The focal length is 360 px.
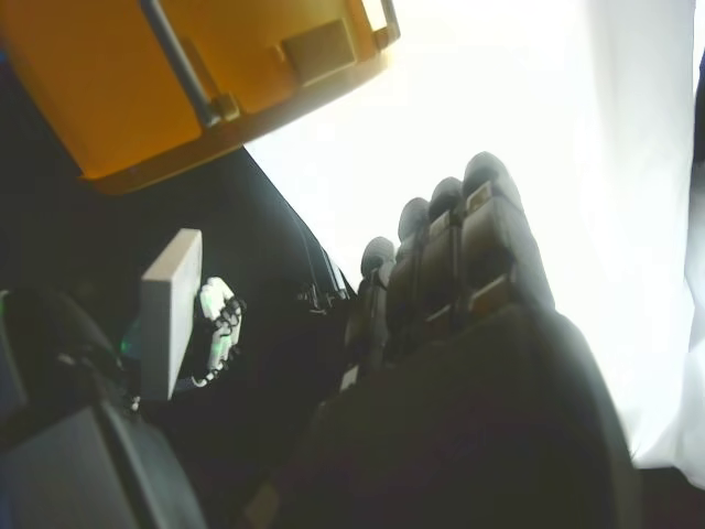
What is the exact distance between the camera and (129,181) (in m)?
0.171

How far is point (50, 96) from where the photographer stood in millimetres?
147

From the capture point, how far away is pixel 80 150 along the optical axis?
0.160m

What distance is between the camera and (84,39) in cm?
13.6

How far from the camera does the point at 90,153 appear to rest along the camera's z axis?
0.161m

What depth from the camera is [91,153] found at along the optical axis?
0.529 ft
